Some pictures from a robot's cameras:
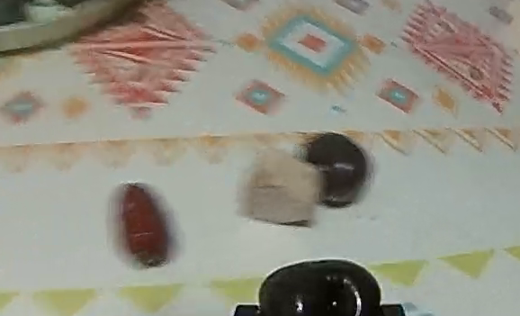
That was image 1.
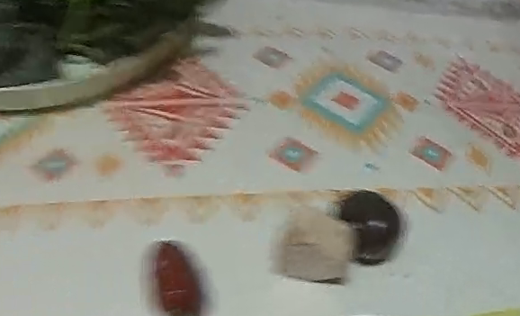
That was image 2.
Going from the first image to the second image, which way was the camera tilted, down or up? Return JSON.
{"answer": "up"}

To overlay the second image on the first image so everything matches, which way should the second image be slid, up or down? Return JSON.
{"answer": "up"}

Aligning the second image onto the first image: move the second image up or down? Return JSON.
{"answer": "up"}

